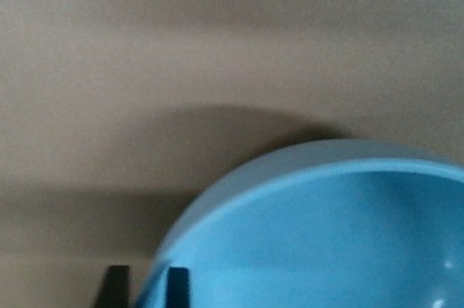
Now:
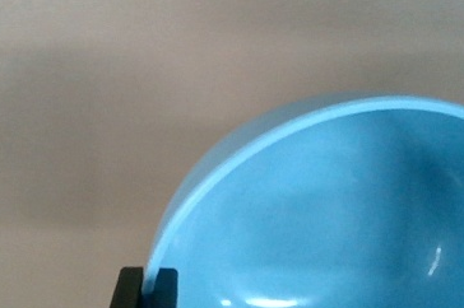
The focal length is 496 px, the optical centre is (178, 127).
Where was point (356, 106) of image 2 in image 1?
moved
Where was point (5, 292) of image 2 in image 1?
out of view
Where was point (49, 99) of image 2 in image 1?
[163, 77]
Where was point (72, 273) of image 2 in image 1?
out of view
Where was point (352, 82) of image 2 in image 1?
out of view
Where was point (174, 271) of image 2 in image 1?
on the gripper
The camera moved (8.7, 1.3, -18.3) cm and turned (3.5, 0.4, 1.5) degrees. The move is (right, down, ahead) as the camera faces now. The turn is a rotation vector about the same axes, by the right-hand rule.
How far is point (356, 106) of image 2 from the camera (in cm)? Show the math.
Same point in image 1: it moved, so can't triangulate
Depth by eye ≈ 13.5 cm
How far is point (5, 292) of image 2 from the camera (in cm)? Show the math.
Same point in image 1: out of view, so can't triangulate
Depth by eye ≈ 41.0 cm
